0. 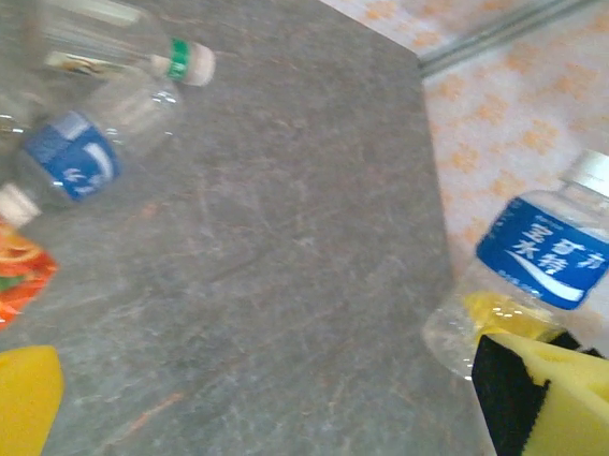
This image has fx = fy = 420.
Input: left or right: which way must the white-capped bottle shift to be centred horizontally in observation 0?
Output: right
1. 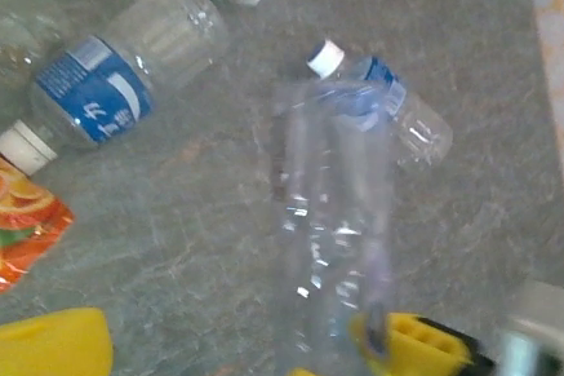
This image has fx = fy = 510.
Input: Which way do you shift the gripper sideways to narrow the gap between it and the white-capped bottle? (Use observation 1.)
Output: right
